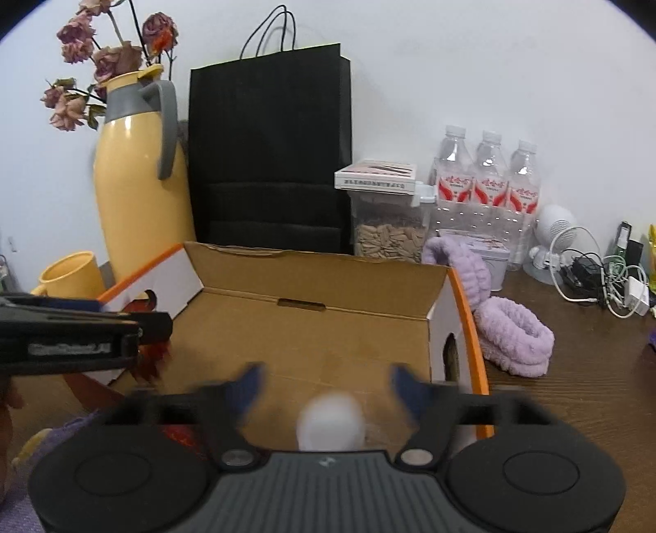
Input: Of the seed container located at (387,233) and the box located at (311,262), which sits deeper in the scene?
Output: the seed container
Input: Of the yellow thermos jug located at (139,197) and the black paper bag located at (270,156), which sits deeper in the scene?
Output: the black paper bag
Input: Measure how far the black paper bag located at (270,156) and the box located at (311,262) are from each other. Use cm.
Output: 18.9 centimetres
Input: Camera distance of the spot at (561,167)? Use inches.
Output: 15.3 inches
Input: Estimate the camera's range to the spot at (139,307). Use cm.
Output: 28.5 centimetres
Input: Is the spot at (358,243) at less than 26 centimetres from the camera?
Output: no
